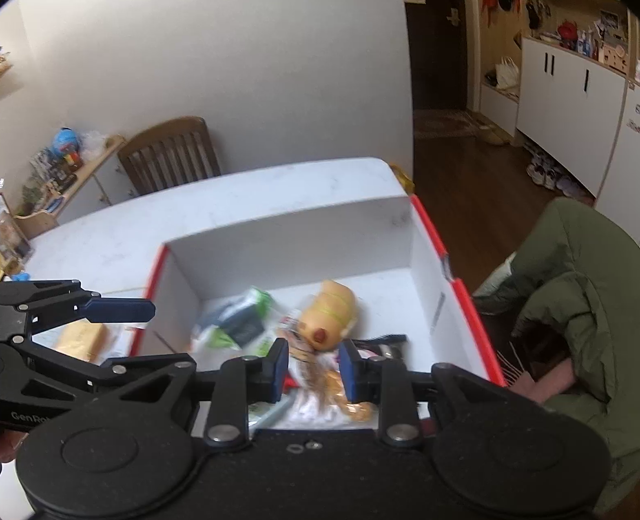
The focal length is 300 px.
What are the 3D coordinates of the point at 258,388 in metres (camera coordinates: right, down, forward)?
(-0.020, 0.042, 0.091)

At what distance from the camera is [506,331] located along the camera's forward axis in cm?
58.2

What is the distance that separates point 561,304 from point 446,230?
45.84 inches

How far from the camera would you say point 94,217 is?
2.150 feet

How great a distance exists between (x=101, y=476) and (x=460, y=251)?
151.5cm

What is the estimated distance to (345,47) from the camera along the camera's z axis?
97.3 centimetres

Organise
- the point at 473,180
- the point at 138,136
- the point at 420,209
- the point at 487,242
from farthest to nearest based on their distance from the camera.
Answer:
1. the point at 473,180
2. the point at 487,242
3. the point at 138,136
4. the point at 420,209

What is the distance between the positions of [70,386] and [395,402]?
132 mm

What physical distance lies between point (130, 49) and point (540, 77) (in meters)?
2.397

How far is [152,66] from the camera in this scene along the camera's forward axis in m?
0.919

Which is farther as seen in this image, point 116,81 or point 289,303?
point 116,81

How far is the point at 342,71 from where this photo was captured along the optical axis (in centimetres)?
104.9

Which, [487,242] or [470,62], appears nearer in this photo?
[487,242]

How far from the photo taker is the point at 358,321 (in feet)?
1.081

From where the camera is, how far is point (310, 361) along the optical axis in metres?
0.264

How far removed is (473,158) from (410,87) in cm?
115.9

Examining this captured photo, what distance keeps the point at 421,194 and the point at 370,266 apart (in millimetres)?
1514

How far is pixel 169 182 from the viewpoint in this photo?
4.159 feet

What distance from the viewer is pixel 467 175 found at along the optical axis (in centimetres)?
182.9

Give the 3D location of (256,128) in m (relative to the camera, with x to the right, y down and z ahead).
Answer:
(-0.268, -0.564, 1.192)

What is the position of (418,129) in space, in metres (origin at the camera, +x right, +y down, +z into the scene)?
(0.848, -1.139, 2.365)

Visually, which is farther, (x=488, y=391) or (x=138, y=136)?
(x=138, y=136)

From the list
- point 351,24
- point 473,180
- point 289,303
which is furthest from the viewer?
point 473,180
